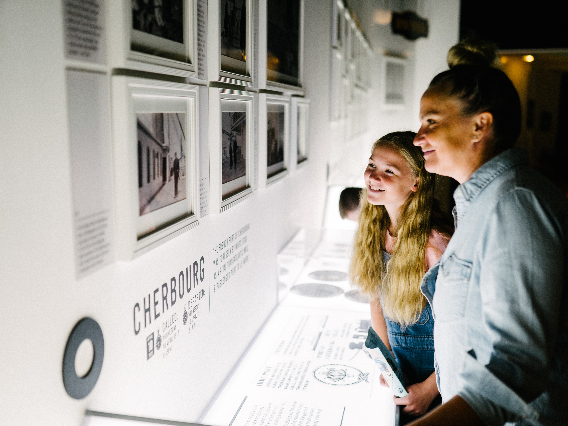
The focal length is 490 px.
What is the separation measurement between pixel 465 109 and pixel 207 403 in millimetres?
1361

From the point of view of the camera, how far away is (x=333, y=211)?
14.1 ft

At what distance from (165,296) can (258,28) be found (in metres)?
1.27

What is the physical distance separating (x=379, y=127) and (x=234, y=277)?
12.8ft

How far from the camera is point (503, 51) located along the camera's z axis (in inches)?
243

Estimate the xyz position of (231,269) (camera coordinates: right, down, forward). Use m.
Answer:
(-0.22, 0.23, 2.04)

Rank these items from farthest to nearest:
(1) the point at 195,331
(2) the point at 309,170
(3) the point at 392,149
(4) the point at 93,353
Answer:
(2) the point at 309,170 > (3) the point at 392,149 > (1) the point at 195,331 > (4) the point at 93,353

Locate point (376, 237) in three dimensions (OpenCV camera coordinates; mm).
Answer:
(403, 107, 2143)

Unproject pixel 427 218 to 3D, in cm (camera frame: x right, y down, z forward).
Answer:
(57, 2, 194)

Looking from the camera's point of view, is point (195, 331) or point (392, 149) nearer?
point (195, 331)

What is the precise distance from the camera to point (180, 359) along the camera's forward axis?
157 centimetres

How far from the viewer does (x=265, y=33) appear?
214cm

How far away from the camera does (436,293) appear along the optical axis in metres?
1.25

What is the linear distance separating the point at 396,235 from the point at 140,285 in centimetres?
115

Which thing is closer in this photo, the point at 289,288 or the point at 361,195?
the point at 361,195

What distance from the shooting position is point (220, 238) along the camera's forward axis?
1.87 meters

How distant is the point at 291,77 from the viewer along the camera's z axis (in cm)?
269

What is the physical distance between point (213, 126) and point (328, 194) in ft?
9.02

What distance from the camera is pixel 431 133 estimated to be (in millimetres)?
1183

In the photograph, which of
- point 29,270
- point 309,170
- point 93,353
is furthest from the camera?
point 309,170

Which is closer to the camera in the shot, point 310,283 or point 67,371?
point 67,371

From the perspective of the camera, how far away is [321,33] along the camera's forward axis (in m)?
3.55

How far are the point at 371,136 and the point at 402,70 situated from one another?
0.91 meters
